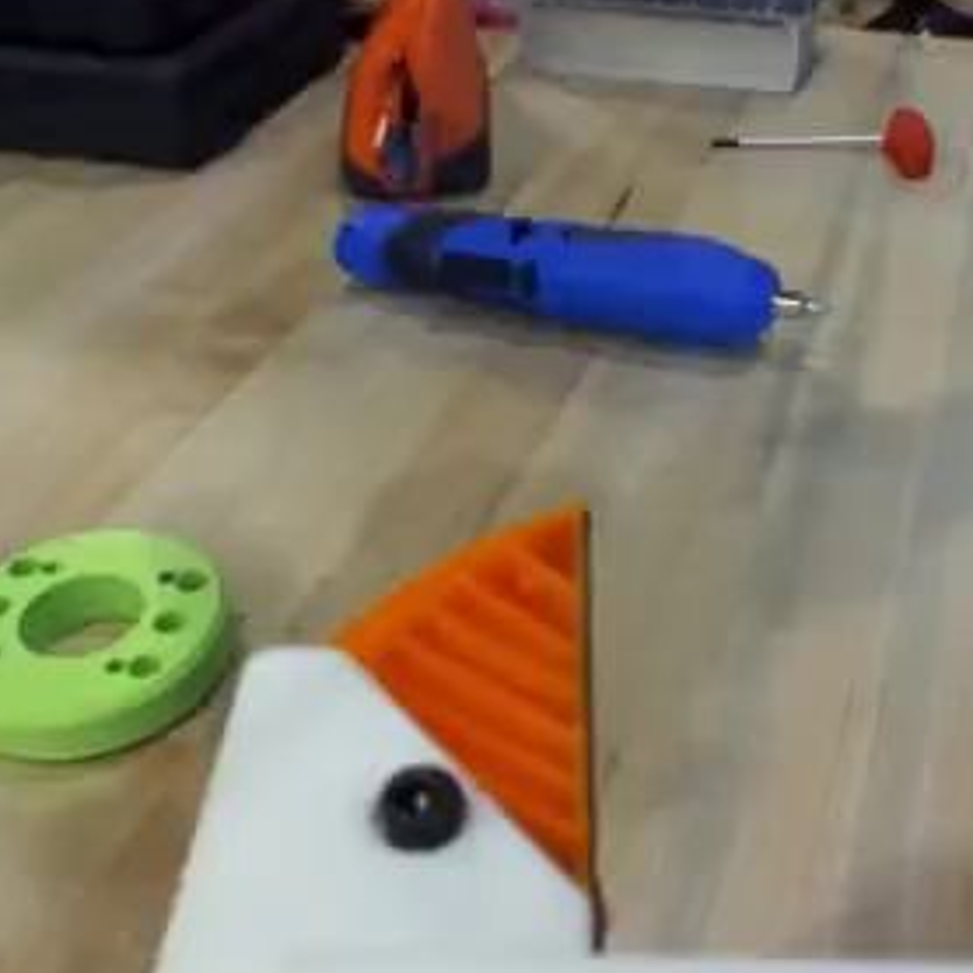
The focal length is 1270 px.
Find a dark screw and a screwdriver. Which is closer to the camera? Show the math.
Dark screw: pixel (421, 799), depth ~ 13.3 cm
Screwdriver: pixel (670, 288), depth ~ 53.6 cm
Compare the depths: 13.3 < 53.6
Closer to the camera: dark screw
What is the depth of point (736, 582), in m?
0.437
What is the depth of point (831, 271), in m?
0.622
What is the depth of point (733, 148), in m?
0.744
